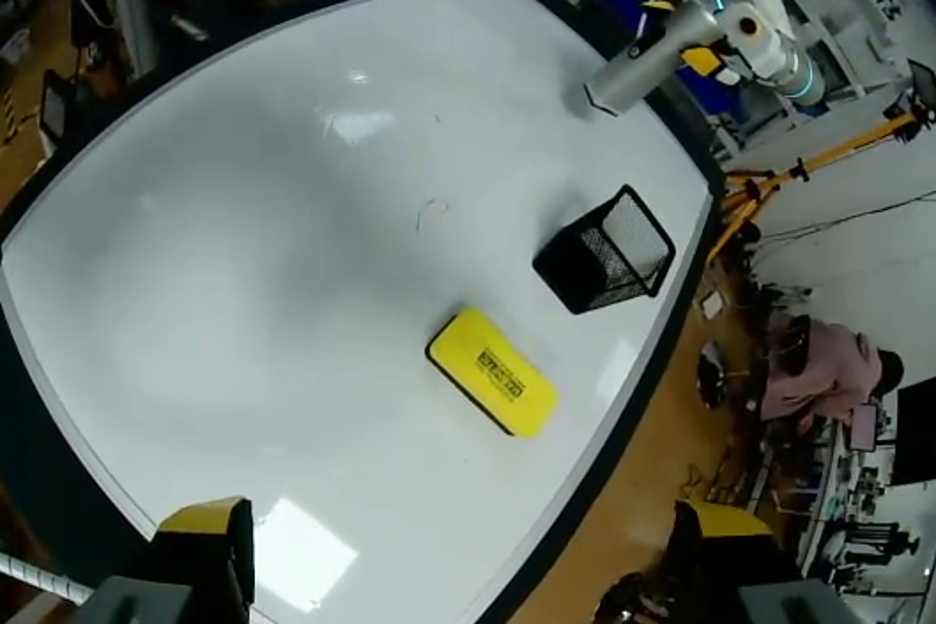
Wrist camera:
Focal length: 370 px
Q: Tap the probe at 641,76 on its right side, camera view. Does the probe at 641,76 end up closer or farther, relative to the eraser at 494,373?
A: Closer.
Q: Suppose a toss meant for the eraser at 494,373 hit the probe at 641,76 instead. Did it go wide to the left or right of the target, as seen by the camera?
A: Right.
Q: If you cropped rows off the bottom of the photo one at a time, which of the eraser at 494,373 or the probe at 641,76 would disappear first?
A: The eraser.
